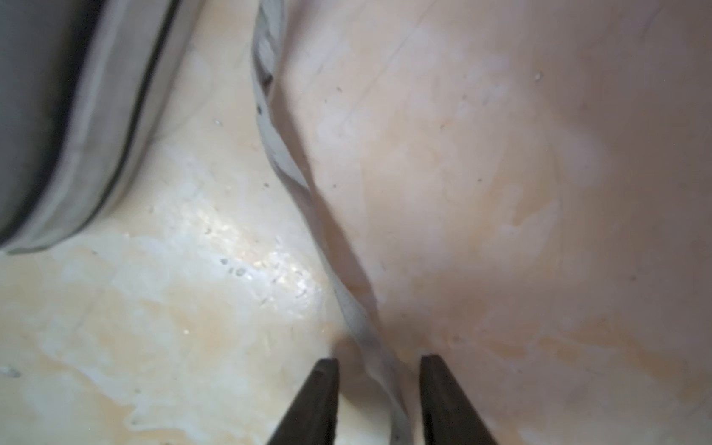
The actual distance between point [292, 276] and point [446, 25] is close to 9 cm.
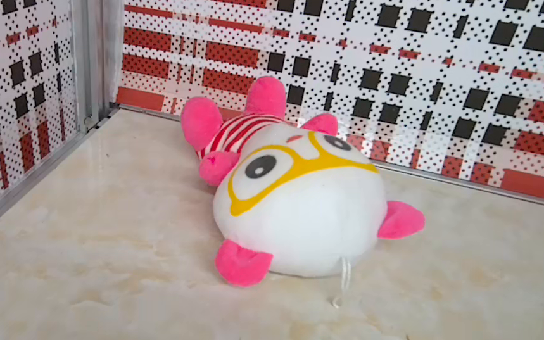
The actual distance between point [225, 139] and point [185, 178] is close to 7 cm.
